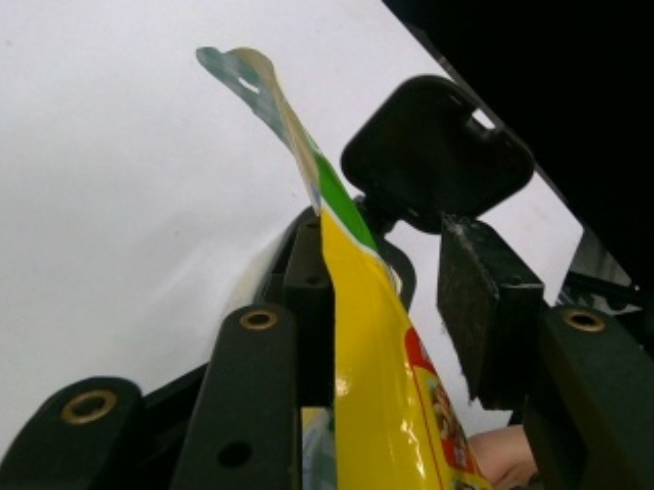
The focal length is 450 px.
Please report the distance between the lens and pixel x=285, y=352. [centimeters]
Approx. 6.7 cm

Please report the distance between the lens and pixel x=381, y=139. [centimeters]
Approx. 20.3 cm

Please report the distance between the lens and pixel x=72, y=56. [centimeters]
Approx. 27.7 cm

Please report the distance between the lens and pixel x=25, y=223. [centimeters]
Approx. 23.8 cm

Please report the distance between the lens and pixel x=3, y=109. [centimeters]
Approx. 25.0 cm

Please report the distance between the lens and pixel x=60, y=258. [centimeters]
Approx. 24.0 cm

